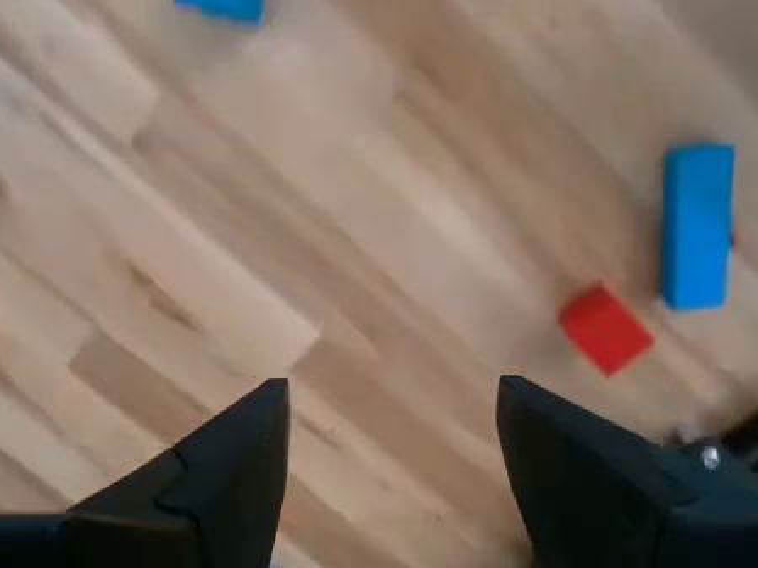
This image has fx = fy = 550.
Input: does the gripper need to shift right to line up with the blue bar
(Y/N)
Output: Y
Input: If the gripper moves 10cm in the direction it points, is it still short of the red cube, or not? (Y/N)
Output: Y
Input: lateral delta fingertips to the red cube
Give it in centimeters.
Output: 11.8cm right
